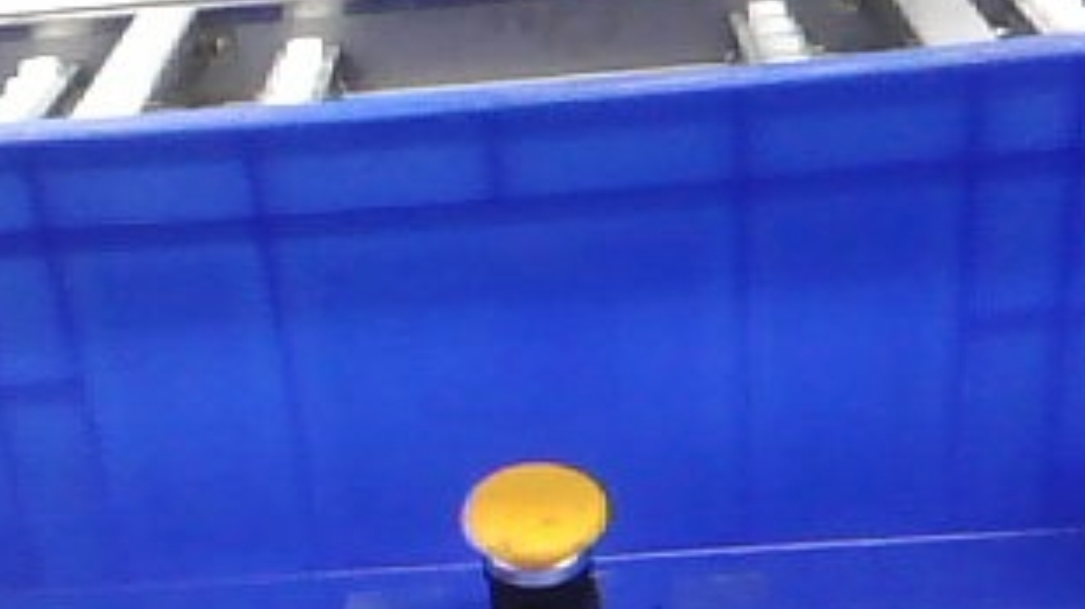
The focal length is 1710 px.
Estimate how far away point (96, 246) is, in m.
0.500
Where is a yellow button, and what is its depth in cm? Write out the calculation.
Location: (530, 512)
Edge pixels: (463, 516), (607, 516)
Size in the image = 607 - 463 = 144 px
True size: about 3.7 cm
Depth = focal length * true size / size in the image = 1710 * 3.7 / 144 = 43.9 cm
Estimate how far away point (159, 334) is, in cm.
51.3
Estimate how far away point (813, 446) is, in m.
0.521
